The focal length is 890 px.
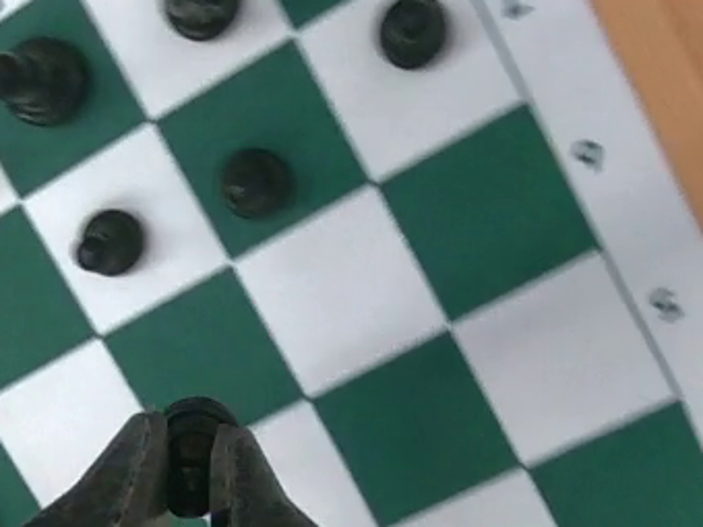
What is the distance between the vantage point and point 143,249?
8.07 inches

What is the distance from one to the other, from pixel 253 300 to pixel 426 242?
0.042 meters

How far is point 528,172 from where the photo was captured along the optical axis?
0.204 metres

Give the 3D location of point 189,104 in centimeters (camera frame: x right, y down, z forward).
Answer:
(-3.7, -3.6, 20.1)

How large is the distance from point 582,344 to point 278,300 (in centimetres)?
7.0

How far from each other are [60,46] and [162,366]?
0.253 feet

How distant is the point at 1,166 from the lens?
0.663 ft

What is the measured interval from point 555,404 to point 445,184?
57 mm

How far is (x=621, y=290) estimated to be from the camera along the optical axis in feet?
0.681

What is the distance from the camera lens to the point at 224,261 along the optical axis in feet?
0.675

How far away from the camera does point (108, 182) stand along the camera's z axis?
203 mm

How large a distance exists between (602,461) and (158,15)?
144 millimetres

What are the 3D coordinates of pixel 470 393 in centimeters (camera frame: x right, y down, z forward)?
(2.7, 3.1, 21.1)

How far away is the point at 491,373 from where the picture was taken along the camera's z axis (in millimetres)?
210

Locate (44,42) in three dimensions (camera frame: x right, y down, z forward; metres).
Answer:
(-0.068, -0.049, 0.194)

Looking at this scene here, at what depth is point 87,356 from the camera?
20.9 cm

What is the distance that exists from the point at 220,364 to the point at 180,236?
3.2 centimetres

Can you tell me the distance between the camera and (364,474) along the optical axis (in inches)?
8.38
